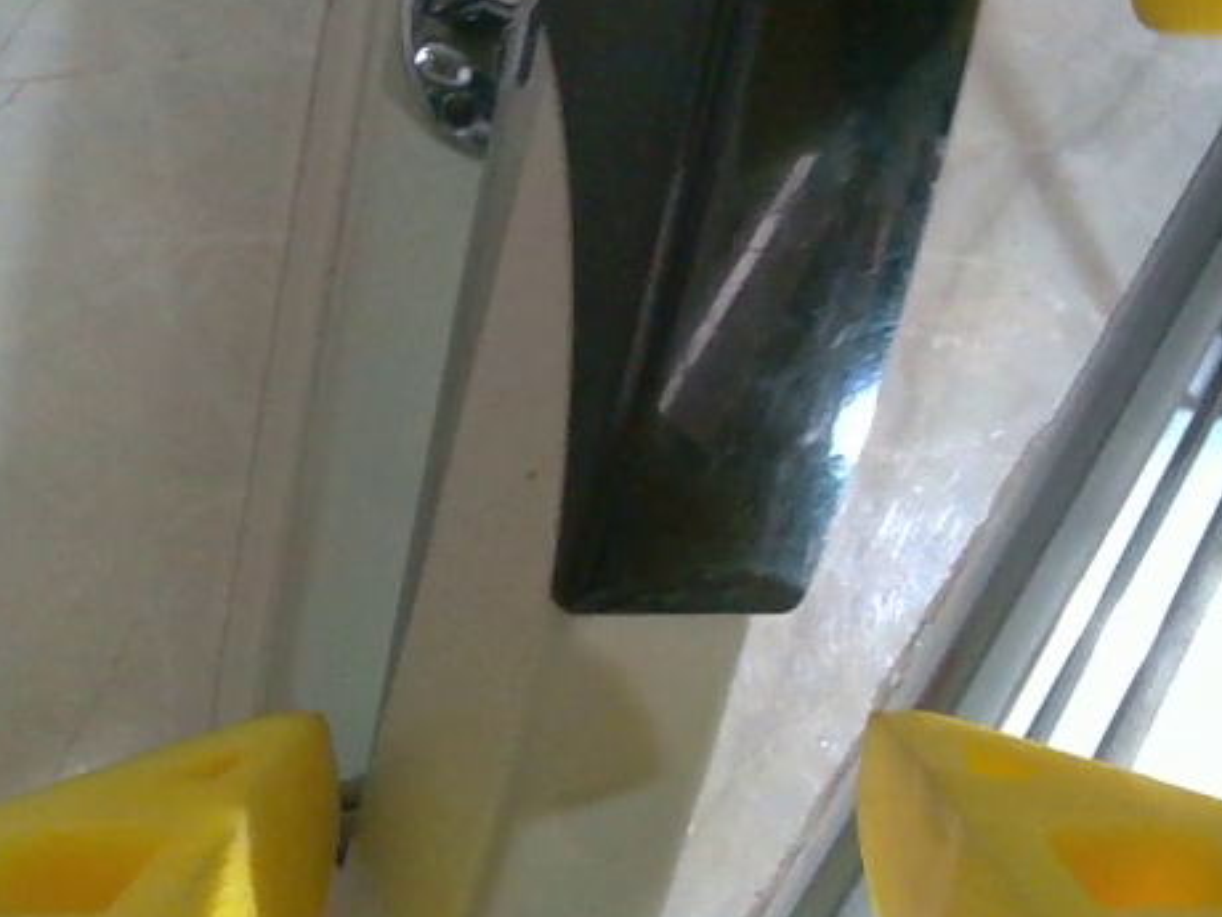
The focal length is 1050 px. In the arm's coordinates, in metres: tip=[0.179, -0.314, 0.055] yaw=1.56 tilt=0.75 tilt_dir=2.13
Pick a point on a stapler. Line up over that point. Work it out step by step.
Stapler: pixel (753, 211)
Going straight down, the gripper lands at: (599, 767)
Error right in the image ~ -0.003 m
Error up in the image ~ 0.048 m
Image right, in the arm's axes = (cos(yaw), sin(yaw)) = (cos(1.56), sin(1.56)) = (0.011, 1.000)
Image up, in the arm's axes = (-sin(yaw), cos(yaw)) = (-1.000, 0.011)
Move = error right * image right + error up * image up = -0.003 * (0.011, 1.000) + 0.048 * (-1.000, 0.011) = (-0.048, -0.002) m
Goal = tip + move = (0.179, -0.314) + (-0.048, -0.002) = (0.131, -0.316) m
Length of the move = sqrt((-0.048)**2 + (-0.002)**2) = 0.048 m
Lined up before the move (within 0.02 m)? 0.048 >= 0.02, so no
